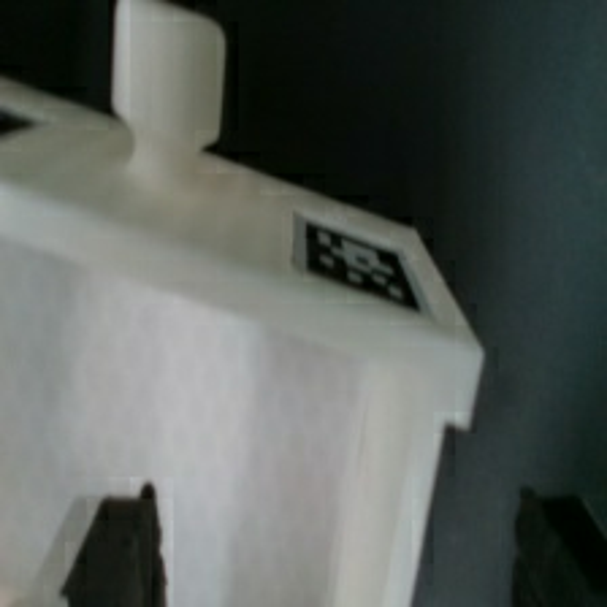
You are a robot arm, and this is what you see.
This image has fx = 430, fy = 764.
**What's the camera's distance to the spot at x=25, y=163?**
6.9 cm

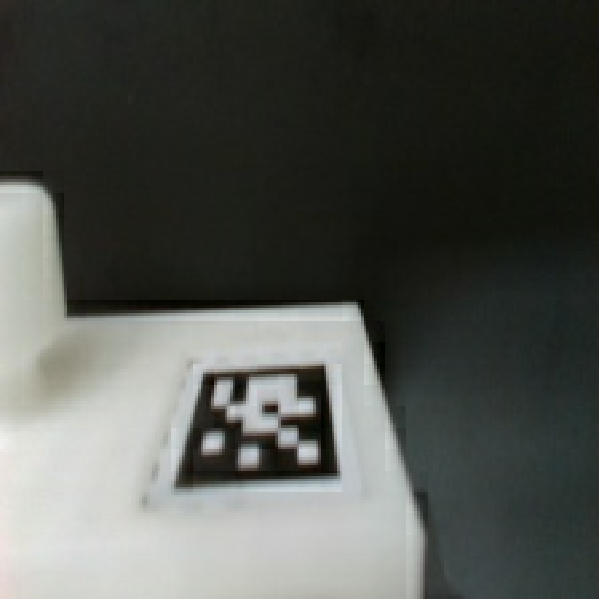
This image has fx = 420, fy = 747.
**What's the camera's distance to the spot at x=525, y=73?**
8.4 cm

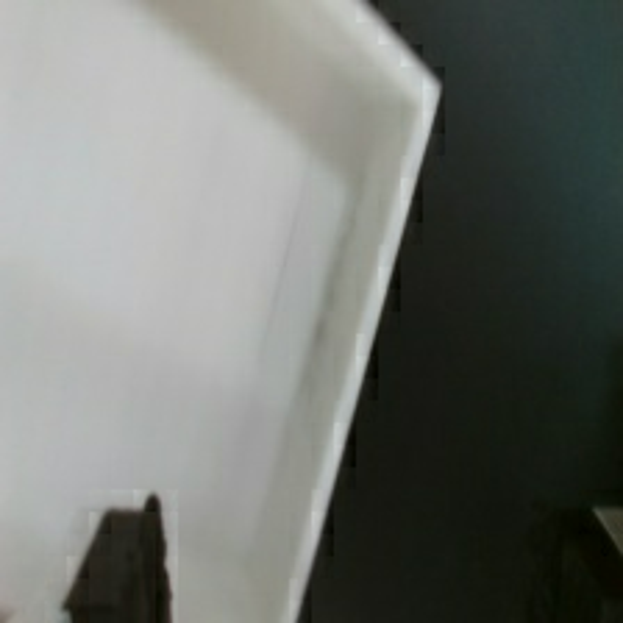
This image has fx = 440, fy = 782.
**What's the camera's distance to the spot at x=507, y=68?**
25.8 cm

